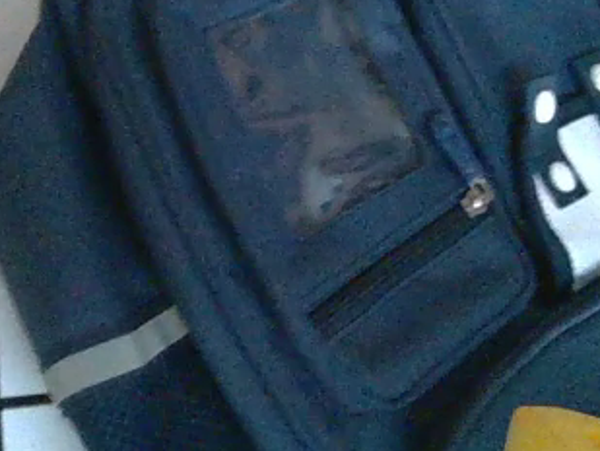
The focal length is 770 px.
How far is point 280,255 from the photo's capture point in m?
0.26

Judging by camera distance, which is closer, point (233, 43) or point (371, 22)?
point (233, 43)

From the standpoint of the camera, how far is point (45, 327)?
23.4cm

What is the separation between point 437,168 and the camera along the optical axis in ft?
1.03

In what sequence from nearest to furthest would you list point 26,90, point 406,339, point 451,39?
1. point 26,90
2. point 406,339
3. point 451,39

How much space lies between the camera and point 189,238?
0.25 meters

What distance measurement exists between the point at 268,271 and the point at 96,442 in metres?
0.07

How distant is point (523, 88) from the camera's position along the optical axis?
34.6 cm

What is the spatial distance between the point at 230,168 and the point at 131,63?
4.9 centimetres

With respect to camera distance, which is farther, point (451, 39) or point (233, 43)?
point (451, 39)

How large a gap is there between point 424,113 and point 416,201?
0.04 meters

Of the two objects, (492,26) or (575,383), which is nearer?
(575,383)

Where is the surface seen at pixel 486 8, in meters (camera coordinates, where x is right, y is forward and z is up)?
(0.084, 0.350, 0.098)

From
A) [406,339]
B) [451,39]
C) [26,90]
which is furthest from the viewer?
[451,39]

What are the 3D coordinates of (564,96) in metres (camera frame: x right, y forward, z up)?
(0.121, 0.362, 0.060)

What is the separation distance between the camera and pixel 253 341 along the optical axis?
0.25 m

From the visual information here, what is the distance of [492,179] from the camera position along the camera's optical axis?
328 millimetres

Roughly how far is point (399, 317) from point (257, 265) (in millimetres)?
59

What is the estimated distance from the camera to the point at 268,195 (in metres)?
0.26

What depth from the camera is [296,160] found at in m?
0.27

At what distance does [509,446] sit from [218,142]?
0.580 feet

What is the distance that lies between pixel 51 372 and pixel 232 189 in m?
0.08

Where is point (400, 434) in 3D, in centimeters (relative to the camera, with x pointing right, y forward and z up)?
(3.3, 26.5, -6.9)
